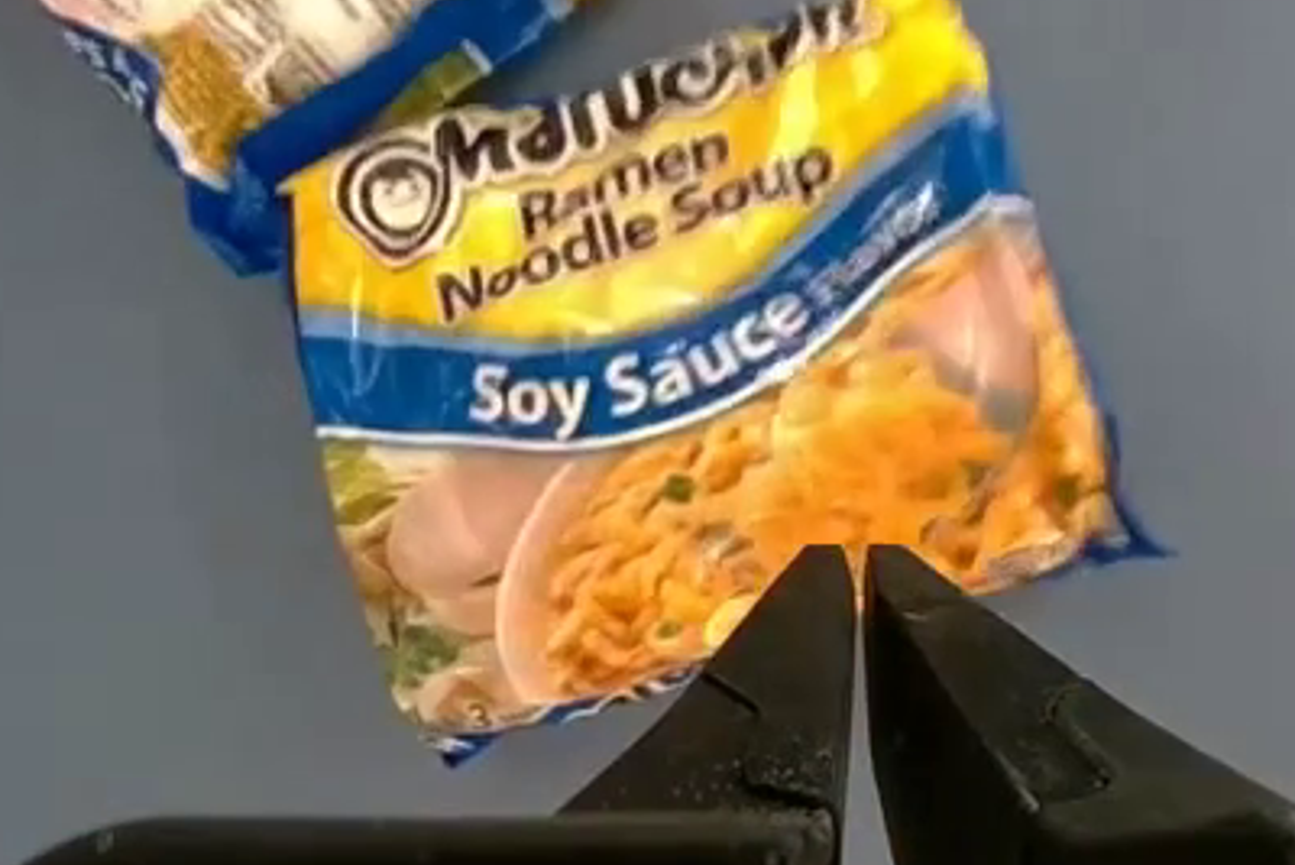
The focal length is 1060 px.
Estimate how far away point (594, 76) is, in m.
0.201
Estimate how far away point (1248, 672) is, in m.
0.173
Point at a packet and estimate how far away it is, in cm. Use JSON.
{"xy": [691, 348], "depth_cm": 16.2}
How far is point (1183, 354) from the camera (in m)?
0.182
